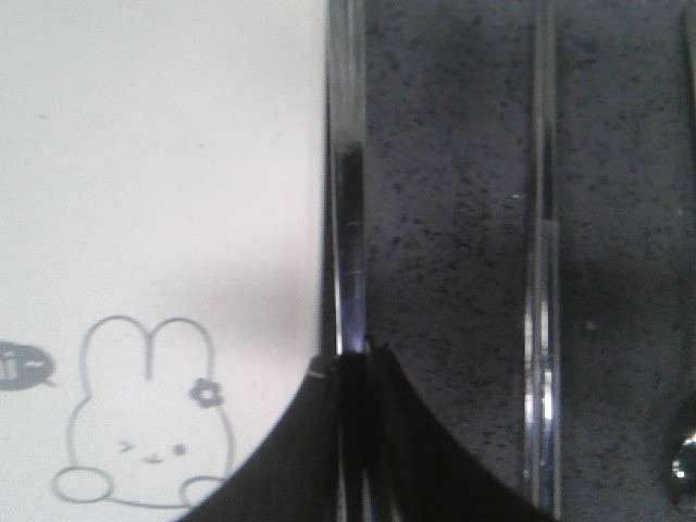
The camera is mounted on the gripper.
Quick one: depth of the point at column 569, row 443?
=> 7.8 in
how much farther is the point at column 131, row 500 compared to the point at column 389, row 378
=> 3.9 in
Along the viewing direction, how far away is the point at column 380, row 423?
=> 3.4 in
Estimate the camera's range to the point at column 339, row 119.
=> 5.7 in
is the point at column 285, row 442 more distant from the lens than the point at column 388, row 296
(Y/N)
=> N
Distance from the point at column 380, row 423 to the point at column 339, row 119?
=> 3.3 in
